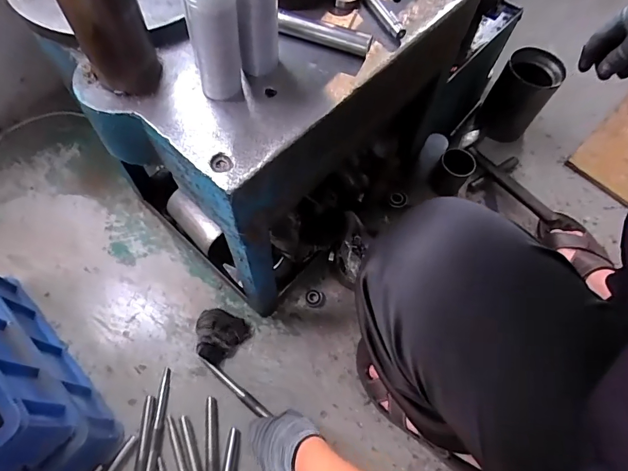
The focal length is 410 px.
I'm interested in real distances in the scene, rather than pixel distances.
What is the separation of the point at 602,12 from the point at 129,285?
5.353 ft

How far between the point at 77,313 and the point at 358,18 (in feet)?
2.296

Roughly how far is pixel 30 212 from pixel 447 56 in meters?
0.859

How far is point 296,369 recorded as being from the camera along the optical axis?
0.731 m

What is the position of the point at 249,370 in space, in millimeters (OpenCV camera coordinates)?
(-114, 239, 731)

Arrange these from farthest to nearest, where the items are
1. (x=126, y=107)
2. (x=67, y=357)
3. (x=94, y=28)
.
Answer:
(x=67, y=357)
(x=126, y=107)
(x=94, y=28)

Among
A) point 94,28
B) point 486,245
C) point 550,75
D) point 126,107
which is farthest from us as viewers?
point 550,75

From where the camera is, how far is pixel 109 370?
28.30 inches

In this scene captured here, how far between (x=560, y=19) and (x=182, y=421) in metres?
1.548

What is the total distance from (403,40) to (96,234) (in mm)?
696

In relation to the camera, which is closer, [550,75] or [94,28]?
[94,28]

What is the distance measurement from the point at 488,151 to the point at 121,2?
848mm

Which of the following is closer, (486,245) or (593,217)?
(486,245)

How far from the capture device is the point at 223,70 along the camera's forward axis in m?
0.390

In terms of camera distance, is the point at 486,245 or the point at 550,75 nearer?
the point at 486,245

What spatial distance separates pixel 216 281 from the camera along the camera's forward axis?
0.794m

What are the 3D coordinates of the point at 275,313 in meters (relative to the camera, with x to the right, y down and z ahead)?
(-0.073, 0.147, 0.778)

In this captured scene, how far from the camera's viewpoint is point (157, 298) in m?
0.780

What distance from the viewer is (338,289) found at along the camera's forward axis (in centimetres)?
80.3

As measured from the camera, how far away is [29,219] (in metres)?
0.837

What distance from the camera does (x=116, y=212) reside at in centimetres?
85.6

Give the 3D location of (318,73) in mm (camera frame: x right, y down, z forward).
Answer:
(5, -179, 444)

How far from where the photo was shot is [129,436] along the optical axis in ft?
2.206
